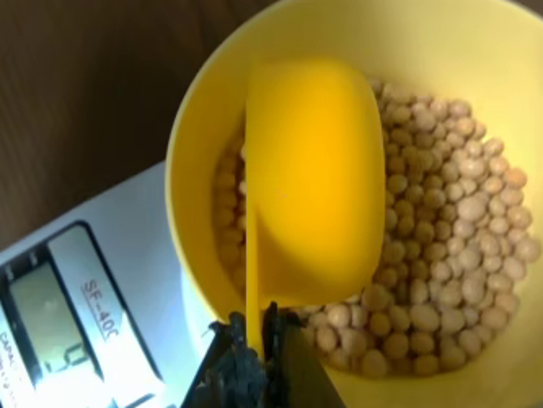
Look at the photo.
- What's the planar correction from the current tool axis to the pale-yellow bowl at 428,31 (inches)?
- Right 2.2 inches, then up 1.8 inches
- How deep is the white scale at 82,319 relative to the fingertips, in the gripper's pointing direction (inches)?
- Roughly 3.0 inches
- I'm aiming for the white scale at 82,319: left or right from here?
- Left
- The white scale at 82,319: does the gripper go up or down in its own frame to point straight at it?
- Down
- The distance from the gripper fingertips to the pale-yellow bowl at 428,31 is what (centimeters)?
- Roughly 11.8 centimeters
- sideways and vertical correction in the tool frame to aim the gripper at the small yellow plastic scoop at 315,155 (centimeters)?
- Right 1.6 centimeters, then up 2.7 centimeters
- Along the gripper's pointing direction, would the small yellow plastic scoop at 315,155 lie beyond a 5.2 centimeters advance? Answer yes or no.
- No
